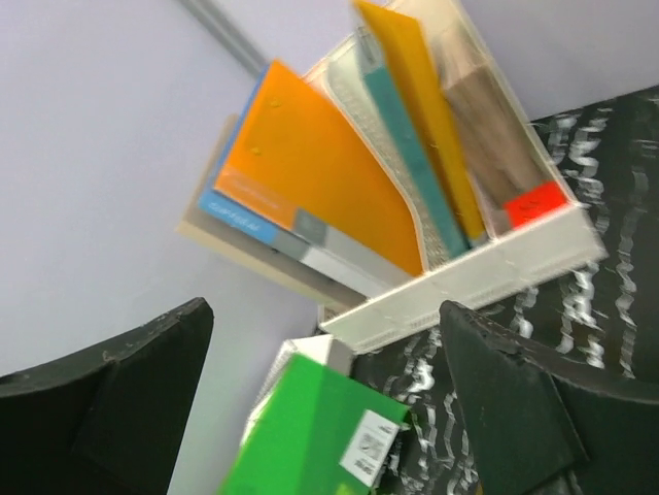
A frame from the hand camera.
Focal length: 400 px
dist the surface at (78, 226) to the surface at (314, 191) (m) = 0.31
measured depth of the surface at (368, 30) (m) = 0.34
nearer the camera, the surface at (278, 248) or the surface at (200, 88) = surface at (278, 248)
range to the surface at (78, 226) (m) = 0.51
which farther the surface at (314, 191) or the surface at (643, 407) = surface at (314, 191)
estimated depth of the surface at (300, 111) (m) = 0.50
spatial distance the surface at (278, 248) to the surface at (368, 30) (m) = 0.23
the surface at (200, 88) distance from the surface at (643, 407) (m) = 0.68
